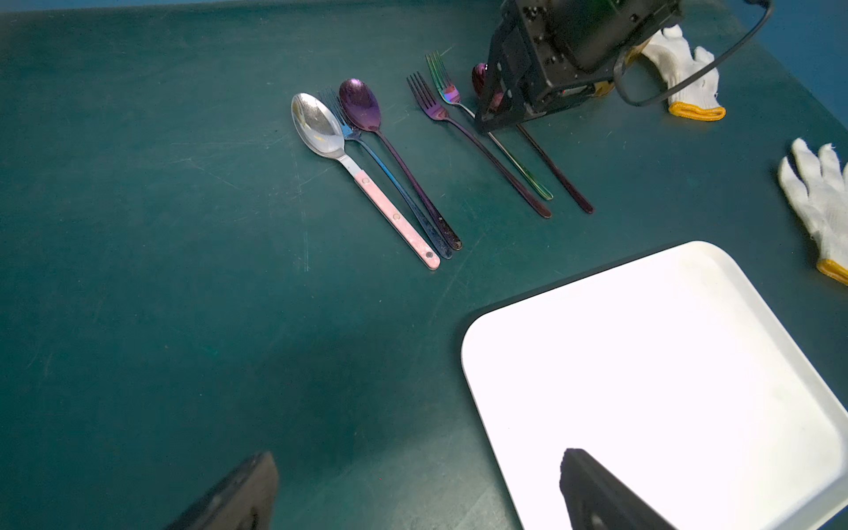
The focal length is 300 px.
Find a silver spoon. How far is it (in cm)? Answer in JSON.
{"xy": [316, 124], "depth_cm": 28.9}
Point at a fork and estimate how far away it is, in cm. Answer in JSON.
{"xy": [437, 113], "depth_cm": 33.2}
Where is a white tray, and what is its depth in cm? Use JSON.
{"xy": [646, 365], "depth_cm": 25.8}
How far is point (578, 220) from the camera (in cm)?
30.8
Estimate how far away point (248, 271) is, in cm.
24.6
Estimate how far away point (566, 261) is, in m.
0.288
